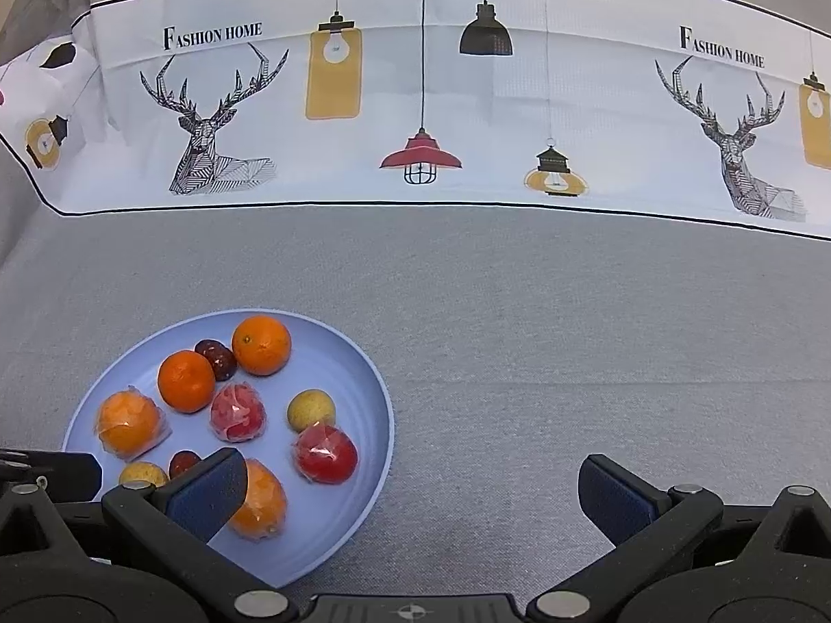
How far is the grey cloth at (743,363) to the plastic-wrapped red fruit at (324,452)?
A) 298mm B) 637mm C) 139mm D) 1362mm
A
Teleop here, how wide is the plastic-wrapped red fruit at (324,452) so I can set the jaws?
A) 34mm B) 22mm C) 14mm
A
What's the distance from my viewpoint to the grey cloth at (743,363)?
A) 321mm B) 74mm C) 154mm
A
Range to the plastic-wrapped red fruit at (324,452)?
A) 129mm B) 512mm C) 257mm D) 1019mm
C
